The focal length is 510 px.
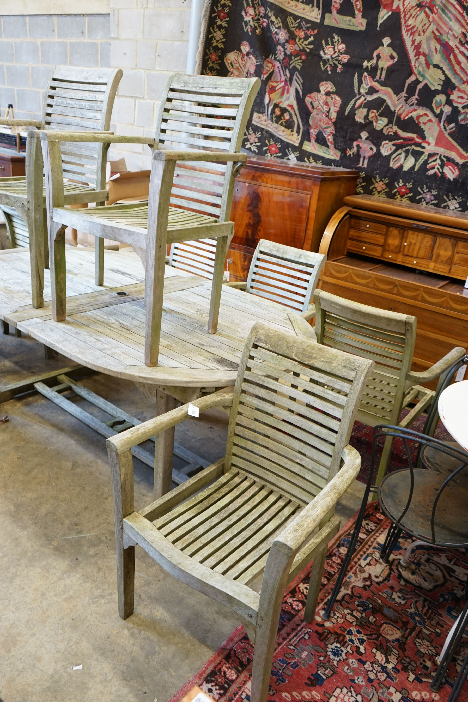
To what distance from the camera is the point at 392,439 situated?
2.11m

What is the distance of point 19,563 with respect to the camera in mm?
1833

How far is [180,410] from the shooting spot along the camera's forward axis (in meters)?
1.61

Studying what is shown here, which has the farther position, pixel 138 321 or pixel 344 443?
pixel 138 321

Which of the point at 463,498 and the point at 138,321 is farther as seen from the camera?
the point at 138,321

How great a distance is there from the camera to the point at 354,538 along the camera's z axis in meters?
1.65

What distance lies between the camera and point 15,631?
62.4 inches

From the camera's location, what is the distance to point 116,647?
1572mm

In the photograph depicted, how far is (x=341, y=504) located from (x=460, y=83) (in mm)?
2587

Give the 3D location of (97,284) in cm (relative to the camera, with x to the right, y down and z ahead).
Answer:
(-70, -34, 262)

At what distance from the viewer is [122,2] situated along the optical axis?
4352 millimetres

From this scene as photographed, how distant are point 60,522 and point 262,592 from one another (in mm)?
1161

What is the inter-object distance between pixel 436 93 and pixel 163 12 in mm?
2348

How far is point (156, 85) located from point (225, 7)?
2.94 feet

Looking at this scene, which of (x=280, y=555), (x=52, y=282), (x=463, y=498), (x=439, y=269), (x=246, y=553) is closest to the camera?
(x=280, y=555)

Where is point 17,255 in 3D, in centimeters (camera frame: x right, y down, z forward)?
(-125, -55, 297)

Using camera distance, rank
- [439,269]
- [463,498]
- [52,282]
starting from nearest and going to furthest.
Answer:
[463,498] → [52,282] → [439,269]

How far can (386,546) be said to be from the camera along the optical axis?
6.64 ft

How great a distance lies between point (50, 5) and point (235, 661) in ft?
19.6

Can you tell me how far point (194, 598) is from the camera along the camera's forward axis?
1.78 metres

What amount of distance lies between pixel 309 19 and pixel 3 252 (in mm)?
2545

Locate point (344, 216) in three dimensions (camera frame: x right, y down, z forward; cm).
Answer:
(74, -90, 344)

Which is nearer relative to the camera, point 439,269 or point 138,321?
point 138,321
